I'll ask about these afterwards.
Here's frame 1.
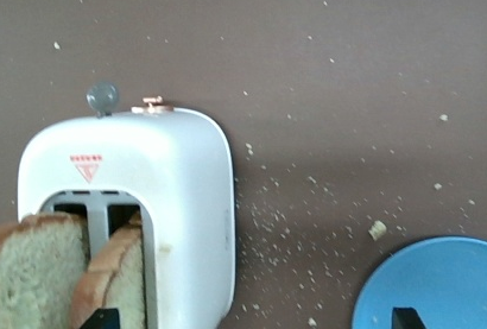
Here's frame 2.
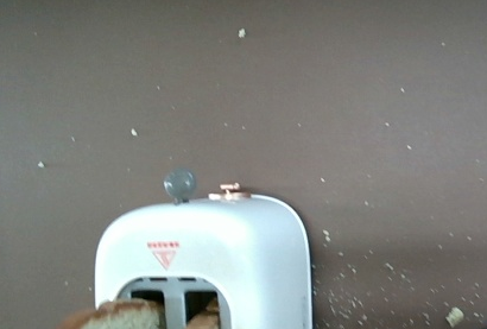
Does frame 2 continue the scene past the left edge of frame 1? yes
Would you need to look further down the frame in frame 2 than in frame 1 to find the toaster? yes
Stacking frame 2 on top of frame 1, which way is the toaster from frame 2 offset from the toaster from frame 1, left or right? right
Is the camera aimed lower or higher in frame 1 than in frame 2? lower
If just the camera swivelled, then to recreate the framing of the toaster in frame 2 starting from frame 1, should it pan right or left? left
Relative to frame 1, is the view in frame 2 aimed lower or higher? higher
